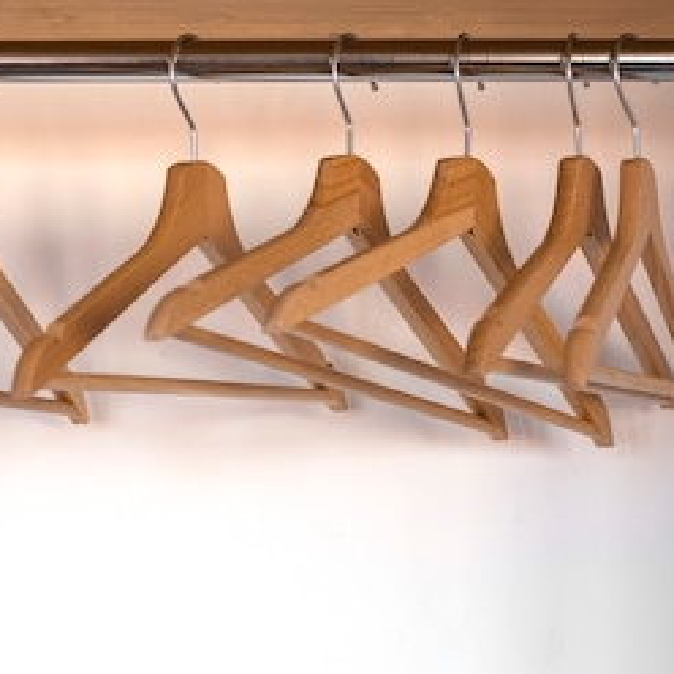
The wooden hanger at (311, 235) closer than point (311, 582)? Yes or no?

Yes

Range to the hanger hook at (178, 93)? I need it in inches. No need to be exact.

61 inches

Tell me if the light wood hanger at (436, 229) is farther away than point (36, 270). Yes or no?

No

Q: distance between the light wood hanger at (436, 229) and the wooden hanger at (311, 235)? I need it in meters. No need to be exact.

0.08 meters

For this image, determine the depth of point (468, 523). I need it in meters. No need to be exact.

1.78 meters

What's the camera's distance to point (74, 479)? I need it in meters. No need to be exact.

1.80 meters

